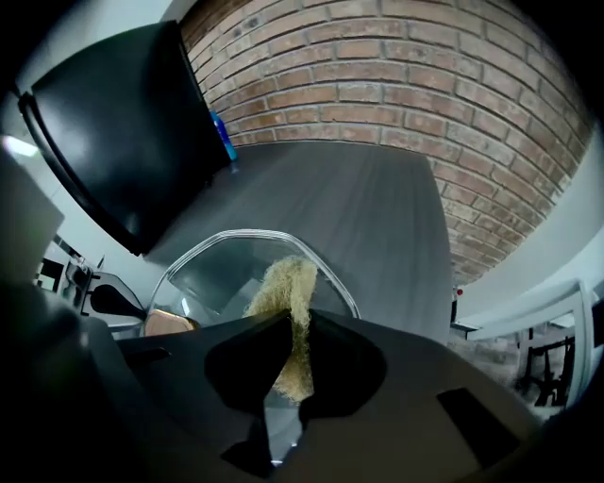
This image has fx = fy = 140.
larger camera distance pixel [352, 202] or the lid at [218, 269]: Pixel [352, 202].
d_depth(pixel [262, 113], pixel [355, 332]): 35.5 cm.
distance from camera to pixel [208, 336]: 5.0 cm.
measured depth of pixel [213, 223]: 25.6 cm.
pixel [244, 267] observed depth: 17.9 cm.
